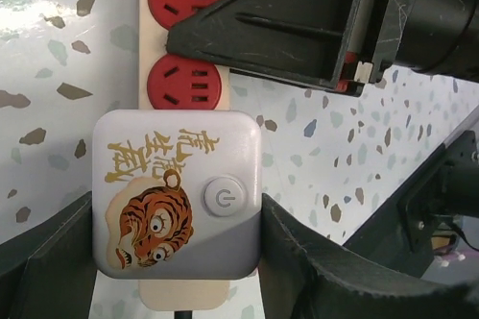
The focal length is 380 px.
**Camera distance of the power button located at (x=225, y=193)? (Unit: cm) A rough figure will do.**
Its depth is about 12 centimetres.

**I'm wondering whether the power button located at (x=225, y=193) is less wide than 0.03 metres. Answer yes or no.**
yes

